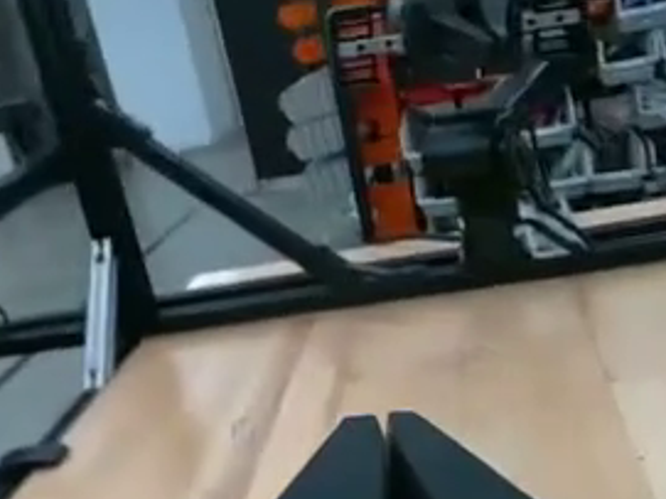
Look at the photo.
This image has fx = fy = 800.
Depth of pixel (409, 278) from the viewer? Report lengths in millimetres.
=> Estimated at 754 mm.
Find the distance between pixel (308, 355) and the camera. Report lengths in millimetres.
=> It's about 679 mm away.
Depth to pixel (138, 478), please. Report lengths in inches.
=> Close to 21.2 in.
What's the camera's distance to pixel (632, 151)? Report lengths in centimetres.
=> That's 223.3 cm.
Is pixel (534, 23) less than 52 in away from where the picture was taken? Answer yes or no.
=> yes
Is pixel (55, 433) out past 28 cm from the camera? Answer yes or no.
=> yes
